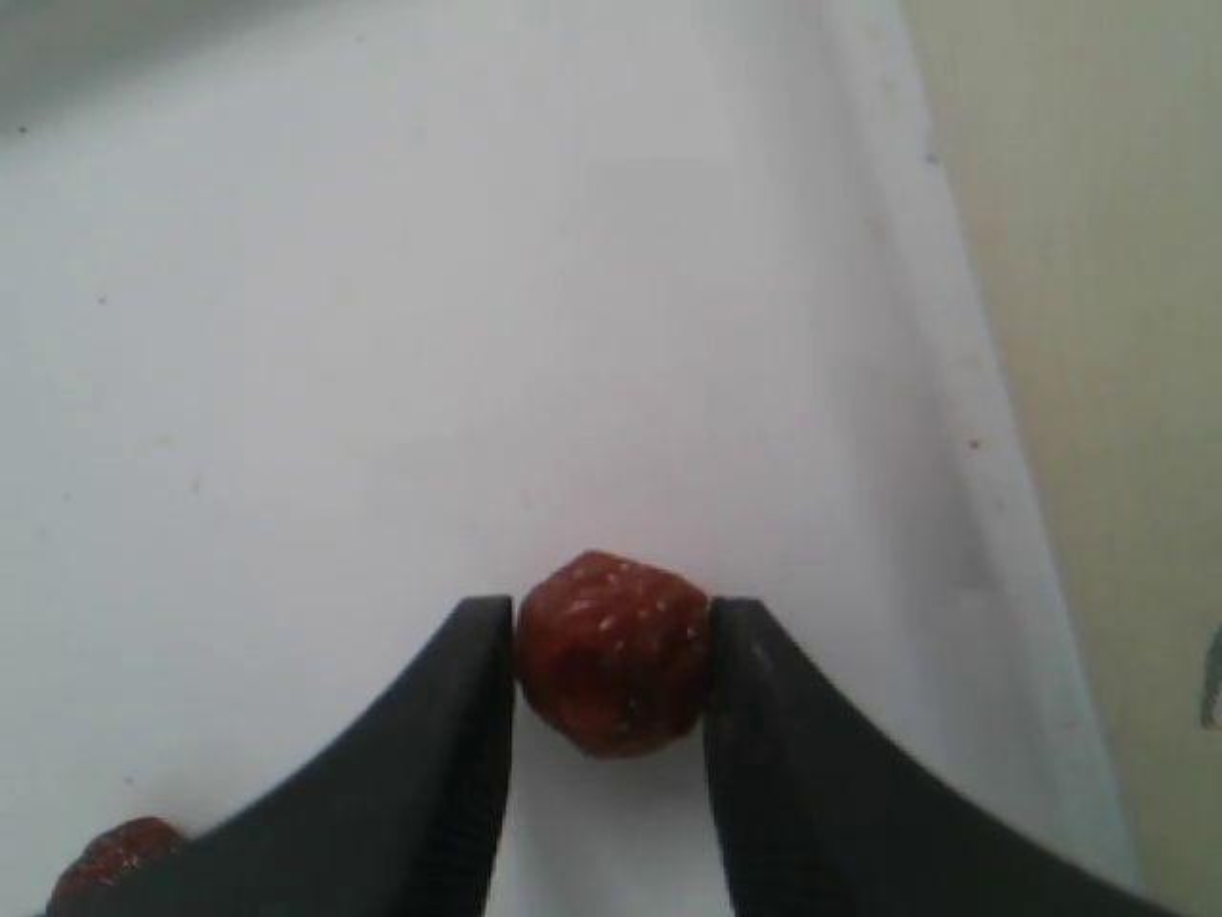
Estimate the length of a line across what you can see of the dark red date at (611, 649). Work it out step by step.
Actual span ~ 2.5 cm
Endpoints: (605, 757), (617, 555)
Apparent span = sqrt((617 - 605)**2 + (757 - 555)**2) = 202 px
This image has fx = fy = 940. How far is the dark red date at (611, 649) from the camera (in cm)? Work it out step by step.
Distance = focal length * actual span / apparent span = 940 * 2.5 / 202 = 11.6 cm
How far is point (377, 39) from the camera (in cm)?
12.1
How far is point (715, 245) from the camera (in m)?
0.119
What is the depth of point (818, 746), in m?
0.082
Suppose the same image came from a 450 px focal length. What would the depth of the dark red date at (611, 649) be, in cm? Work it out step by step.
Distance = focal length * actual span / apparent span = 450 * 2.5 / 202 = 5.6 cm
